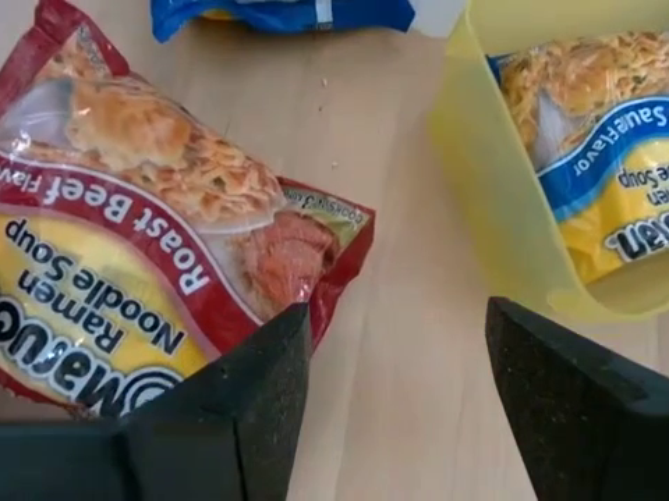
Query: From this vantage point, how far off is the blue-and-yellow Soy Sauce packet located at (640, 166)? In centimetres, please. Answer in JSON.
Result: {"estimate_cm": 18.1}
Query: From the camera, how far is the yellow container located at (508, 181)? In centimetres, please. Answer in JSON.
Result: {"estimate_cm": 15.8}
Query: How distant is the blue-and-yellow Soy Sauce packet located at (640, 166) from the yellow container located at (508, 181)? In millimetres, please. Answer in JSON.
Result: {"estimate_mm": 70}
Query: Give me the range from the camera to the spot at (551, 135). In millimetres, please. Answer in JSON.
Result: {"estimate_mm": 184}
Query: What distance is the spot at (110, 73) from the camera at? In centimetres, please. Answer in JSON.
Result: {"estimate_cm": 16.5}
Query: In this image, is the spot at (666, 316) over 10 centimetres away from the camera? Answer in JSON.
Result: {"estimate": true}
